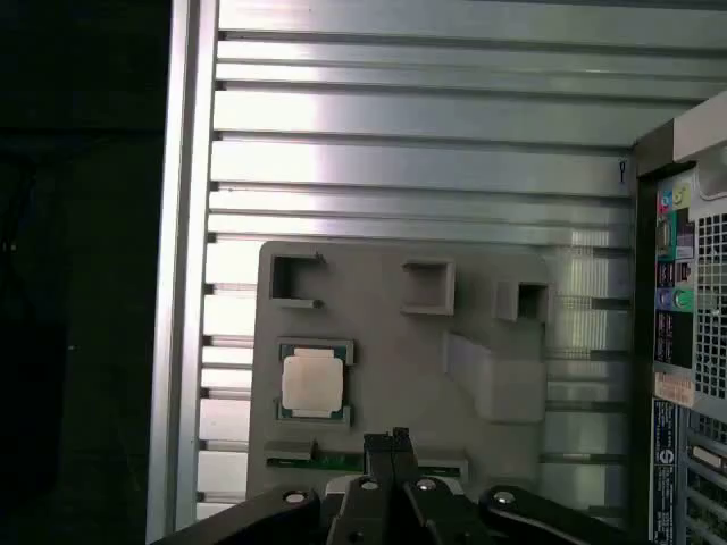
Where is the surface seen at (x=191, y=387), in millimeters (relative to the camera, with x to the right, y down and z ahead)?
(-130, 84, 343)

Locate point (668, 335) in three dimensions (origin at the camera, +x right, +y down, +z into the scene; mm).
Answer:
(220, 42, 320)

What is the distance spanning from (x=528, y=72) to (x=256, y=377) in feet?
1.037

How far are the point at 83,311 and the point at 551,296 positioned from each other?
1.225m

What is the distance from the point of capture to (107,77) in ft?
3.878

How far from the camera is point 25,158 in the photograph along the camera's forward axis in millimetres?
1136

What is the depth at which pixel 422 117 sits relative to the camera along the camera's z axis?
350 mm

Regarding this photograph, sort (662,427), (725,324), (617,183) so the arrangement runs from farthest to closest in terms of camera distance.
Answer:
1. (617,183)
2. (662,427)
3. (725,324)

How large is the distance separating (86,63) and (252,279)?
1.201 m

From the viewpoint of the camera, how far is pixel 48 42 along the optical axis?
1.184 metres

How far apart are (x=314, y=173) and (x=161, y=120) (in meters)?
1.023

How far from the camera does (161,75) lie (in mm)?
1183

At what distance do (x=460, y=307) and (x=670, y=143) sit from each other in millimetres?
186

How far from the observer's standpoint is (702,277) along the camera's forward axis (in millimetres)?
294

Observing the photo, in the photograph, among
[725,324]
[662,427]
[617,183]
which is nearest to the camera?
[725,324]

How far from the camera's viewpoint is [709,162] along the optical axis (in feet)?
0.946

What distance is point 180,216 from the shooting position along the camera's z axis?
1.132 ft

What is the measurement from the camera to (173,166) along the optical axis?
13.61 inches

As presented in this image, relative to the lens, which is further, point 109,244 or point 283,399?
point 109,244

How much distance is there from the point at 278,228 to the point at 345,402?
141 millimetres

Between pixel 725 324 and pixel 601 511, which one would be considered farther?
pixel 601 511

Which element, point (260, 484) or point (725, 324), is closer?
point (725, 324)

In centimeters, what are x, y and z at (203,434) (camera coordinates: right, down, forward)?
(-12.0, 12.0, 34.2)
